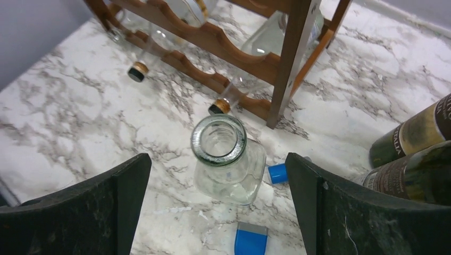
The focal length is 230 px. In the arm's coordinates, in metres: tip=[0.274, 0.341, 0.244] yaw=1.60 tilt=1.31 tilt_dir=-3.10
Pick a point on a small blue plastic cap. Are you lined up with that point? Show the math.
Small blue plastic cap: at (277, 171)
Going straight down, the gripper lands at: (234, 202)
Offset right in the image ≈ 0.066 m
Offset up in the image ≈ 0.042 m
Image right, in the arm's axes = (cos(yaw), sin(yaw)) = (cos(1.60), sin(1.60)) = (-0.029, 1.000)
Image up, in the arm's axes = (-sin(yaw), cos(yaw)) = (-1.000, -0.029)
Move = offset right × image right + offset up × image up = 0.066 × (-0.029, 1.000) + 0.042 × (-1.000, -0.029) = (-0.044, 0.065) m
Target = tip + move = (0.274, 0.341) + (-0.044, 0.065) = (0.230, 0.406) m
Length of the move = √((-0.044)² + 0.065²) = 0.078 m
Lined up (within 0.02 m)? 0.078 ≥ 0.02, so no
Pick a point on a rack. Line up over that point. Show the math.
Rack: at (269, 67)
Going straight down, the gripper lands at: (234, 202)
Offset right in the image ≈ 0.052 m
Offset up in the image ≈ 0.134 m
Image right, in the arm's axes = (cos(yaw), sin(yaw)) = (cos(1.60), sin(1.60)) = (-0.029, 1.000)
Image up, in the arm's axes = (-sin(yaw), cos(yaw)) = (-1.000, -0.029)
Move = offset right × image right + offset up × image up = 0.052 × (-0.029, 1.000) + 0.134 × (-1.000, -0.029) = (-0.136, 0.048) m
Target = tip + move = (0.274, 0.341) + (-0.136, 0.048) = (0.138, 0.389) m
Length of the move = √((-0.136)² + 0.048²) = 0.144 m
Lined up before moving (within 0.02 m)? 0.144 ≥ 0.02, so no
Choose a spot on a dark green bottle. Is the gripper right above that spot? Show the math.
Dark green bottle: at (425, 130)
Going straight down, the gripper lands at: (234, 202)
Offset right in the image ≈ 0.211 m
Offset up in the image ≈ 0.054 m
Image right, in the arm's axes = (cos(yaw), sin(yaw)) = (cos(1.60), sin(1.60)) = (-0.029, 1.000)
Image up, in the arm's axes = (-sin(yaw), cos(yaw)) = (-1.000, -0.029)
Move = offset right × image right + offset up × image up = 0.211 × (-0.029, 1.000) + 0.054 × (-1.000, -0.029) = (-0.060, 0.209) m
Target = tip + move = (0.274, 0.341) + (-0.060, 0.209) = (0.214, 0.550) m
Length of the move = √((-0.060)² + 0.209²) = 0.217 m
Lined up (within 0.02 m)? 0.217 ≥ 0.02, so no
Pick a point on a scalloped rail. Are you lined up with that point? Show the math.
Scalloped rail: at (207, 36)
Going straight down, the gripper lands at: (234, 202)
Offset right in the image ≈ -0.023 m
Offset up in the image ≈ 0.189 m
Image right, in the arm's axes = (cos(yaw), sin(yaw)) = (cos(1.60), sin(1.60)) = (-0.029, 1.000)
Image up, in the arm's axes = (-sin(yaw), cos(yaw)) = (-1.000, -0.029)
Move = offset right × image right + offset up × image up = -0.023 × (-0.029, 1.000) + 0.189 × (-1.000, -0.029) = (-0.188, -0.028) m
Target = tip + move = (0.274, 0.341) + (-0.188, -0.028) = (0.086, 0.313) m
Length of the move = √((-0.188)² + (-0.028)²) = 0.190 m
Lined up (within 0.02 m)? 0.190 ≥ 0.02, so no
